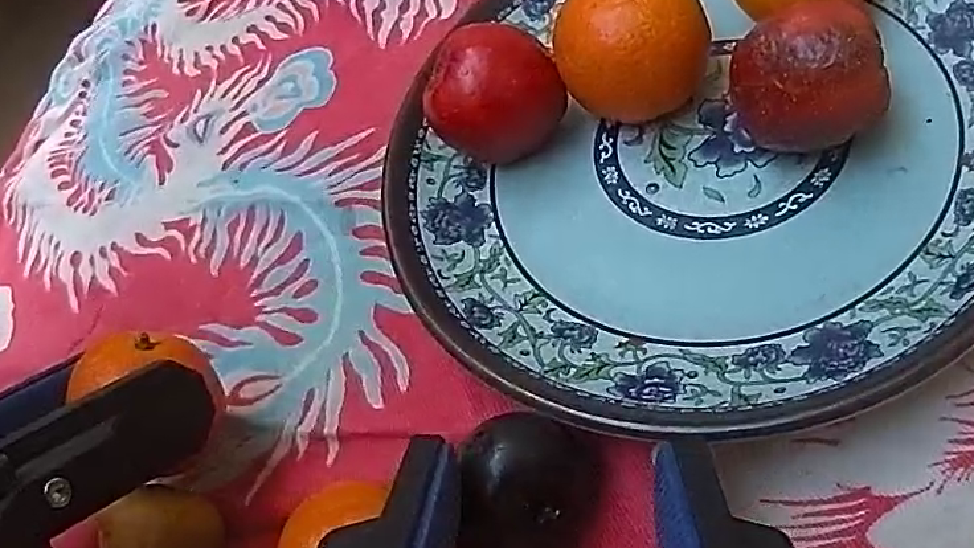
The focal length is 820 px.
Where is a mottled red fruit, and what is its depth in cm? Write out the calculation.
Location: (805, 74)
Edges: (786, 7), (828, 146)
Size in pixels = √((828 − 786)² + (146 − 7)²) = 145 px
Physical size ≈ 2.7 cm
Depth = focal length × physical size ÷ size in pixels = 820 × 2.7 ÷ 145 = 15.3 cm
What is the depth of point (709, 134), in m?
0.173
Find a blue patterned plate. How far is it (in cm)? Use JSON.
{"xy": [658, 277], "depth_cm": 15.7}
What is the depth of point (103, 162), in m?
0.254
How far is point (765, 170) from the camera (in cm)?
16.3
